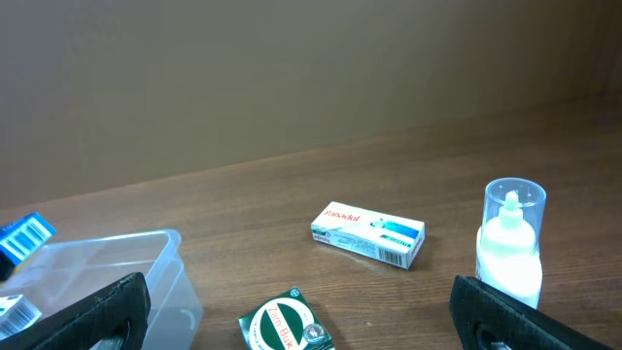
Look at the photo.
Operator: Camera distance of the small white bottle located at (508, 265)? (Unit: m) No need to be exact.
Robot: 0.18 m.
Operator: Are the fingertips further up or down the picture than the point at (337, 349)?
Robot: Up.
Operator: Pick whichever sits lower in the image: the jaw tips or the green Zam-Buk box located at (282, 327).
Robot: The green Zam-Buk box located at (282, 327).
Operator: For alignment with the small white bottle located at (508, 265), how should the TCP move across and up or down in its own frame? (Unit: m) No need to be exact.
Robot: Right by 0.12 m / down by 0.05 m.
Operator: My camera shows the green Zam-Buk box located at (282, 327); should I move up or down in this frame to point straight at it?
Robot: Down.
